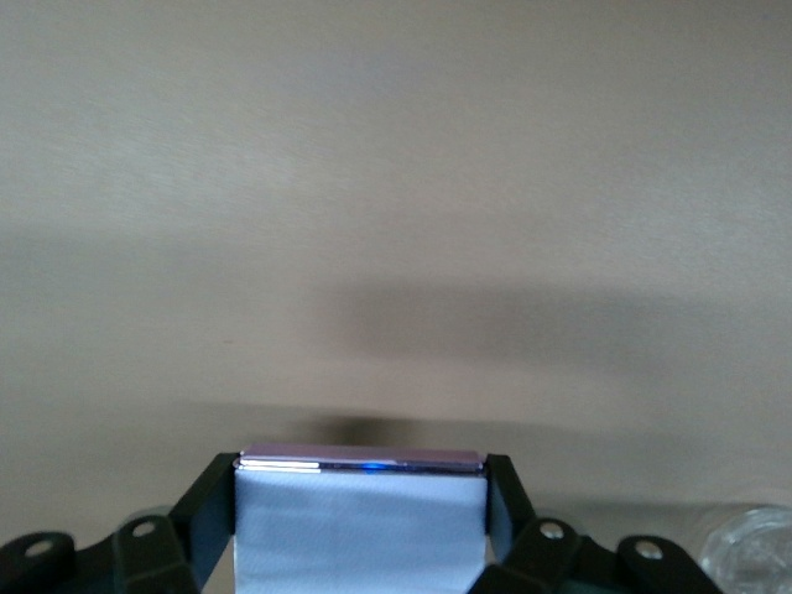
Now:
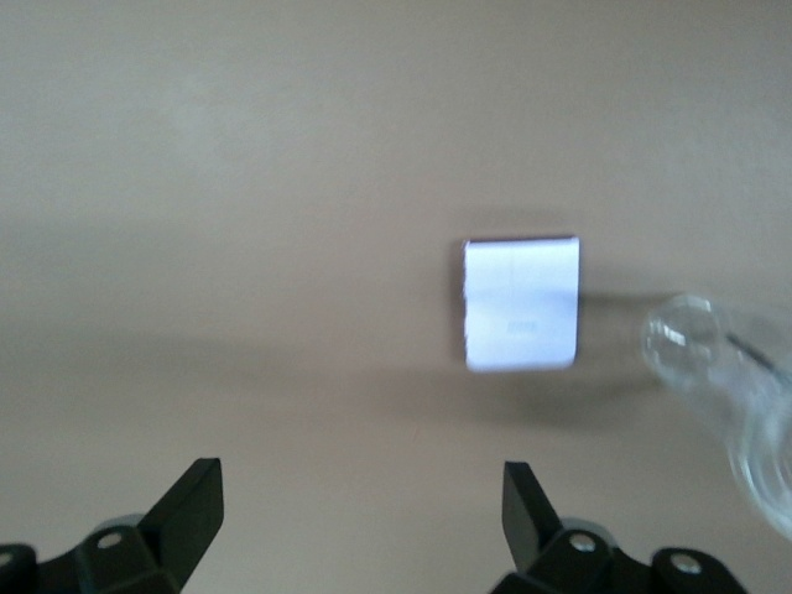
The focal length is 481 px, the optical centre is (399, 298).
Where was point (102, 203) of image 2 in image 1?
out of view
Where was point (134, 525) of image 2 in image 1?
on the gripper
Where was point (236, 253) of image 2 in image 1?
[44, 427]
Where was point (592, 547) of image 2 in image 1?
on the gripper
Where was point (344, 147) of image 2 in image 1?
[227, 264]
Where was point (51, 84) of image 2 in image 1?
out of view
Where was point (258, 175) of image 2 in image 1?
[82, 303]
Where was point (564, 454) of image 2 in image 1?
out of view
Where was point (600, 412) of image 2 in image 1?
out of view
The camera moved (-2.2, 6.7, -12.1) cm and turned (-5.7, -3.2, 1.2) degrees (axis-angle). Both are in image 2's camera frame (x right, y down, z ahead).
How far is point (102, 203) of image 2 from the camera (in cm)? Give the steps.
Same point in image 1: out of view, so can't triangulate
Depth by eye ≈ 32.2 cm
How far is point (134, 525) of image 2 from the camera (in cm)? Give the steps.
Same point in image 1: it moves with the camera, so can't triangulate
Depth by eye ≈ 11.3 cm
